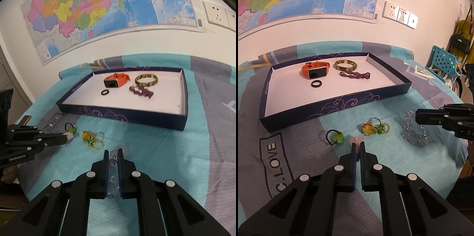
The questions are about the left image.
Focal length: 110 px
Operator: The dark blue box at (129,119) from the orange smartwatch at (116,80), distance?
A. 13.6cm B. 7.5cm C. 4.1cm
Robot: A.
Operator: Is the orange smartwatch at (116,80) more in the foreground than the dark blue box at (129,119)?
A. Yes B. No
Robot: B.
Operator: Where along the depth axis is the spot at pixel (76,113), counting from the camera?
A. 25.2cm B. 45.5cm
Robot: A.
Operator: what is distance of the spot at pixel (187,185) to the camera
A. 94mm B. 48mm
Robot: A.
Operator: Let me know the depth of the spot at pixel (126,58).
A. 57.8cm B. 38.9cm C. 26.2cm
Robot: B.
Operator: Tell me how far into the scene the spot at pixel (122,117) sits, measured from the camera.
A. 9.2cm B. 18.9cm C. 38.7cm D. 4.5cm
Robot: B.
